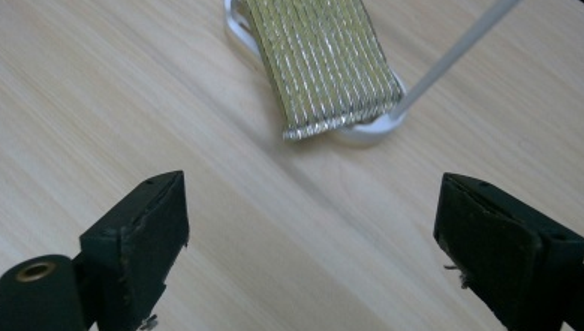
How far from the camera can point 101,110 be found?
226 millimetres

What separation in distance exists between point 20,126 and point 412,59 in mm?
312

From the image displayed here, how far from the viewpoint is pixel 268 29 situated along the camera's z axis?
0.762 ft

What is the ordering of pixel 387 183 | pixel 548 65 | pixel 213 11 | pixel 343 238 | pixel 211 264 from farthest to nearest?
pixel 548 65, pixel 213 11, pixel 387 183, pixel 343 238, pixel 211 264

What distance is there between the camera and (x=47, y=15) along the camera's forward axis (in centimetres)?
24.7

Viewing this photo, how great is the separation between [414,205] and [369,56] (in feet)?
0.377

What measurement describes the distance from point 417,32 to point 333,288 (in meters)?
0.245

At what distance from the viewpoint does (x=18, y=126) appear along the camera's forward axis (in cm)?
21.4

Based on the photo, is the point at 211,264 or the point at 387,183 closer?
the point at 211,264

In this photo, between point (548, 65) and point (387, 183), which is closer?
point (387, 183)

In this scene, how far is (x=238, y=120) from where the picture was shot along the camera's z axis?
9.54 inches

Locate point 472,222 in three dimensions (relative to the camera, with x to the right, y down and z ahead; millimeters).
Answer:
(44, 14, 80)

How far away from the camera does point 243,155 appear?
23.3cm

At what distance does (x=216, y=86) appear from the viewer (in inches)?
9.82

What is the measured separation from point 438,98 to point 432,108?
0.014 m

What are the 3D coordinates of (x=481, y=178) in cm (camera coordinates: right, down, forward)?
(15.2, 1.1, 26.4)

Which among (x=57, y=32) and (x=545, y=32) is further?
(x=545, y=32)

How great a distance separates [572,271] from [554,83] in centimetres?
33.6

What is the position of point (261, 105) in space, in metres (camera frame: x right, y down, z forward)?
(-0.024, -0.046, 0.250)

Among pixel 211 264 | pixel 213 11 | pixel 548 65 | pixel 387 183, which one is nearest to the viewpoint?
pixel 211 264

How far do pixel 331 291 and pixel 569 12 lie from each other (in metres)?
0.395

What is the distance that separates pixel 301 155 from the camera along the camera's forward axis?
24.1 centimetres

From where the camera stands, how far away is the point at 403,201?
0.243 meters
